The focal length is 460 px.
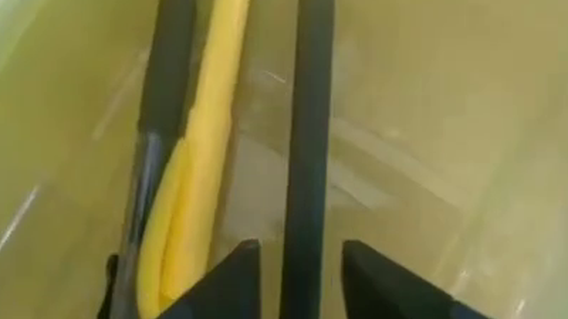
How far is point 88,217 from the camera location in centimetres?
12.1

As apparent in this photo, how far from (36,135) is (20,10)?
0.128 feet

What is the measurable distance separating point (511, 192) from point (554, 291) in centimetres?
2.7

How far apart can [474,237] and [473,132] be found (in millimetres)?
28

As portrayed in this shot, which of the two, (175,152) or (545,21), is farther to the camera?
(545,21)

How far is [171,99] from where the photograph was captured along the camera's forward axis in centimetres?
11.2

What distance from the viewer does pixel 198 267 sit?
0.103 metres

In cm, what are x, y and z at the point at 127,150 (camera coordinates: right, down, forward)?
(-4.3, -0.2, 12.2)

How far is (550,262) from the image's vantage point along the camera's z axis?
0.389ft

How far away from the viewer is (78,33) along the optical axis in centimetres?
12.9

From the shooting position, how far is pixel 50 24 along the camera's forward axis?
0.426ft

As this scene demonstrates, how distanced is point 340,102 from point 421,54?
26 mm

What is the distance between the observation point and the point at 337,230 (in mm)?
118

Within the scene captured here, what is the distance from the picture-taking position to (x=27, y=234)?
0.393 feet

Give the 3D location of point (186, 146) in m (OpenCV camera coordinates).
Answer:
(-0.023, -0.003, 0.107)

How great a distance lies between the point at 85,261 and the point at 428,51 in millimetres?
109

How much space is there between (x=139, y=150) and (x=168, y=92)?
1.6 cm

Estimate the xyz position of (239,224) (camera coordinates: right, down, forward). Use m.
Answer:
(-0.012, 0.017, 0.116)

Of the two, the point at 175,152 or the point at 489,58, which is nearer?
the point at 175,152

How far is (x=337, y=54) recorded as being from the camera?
0.418ft
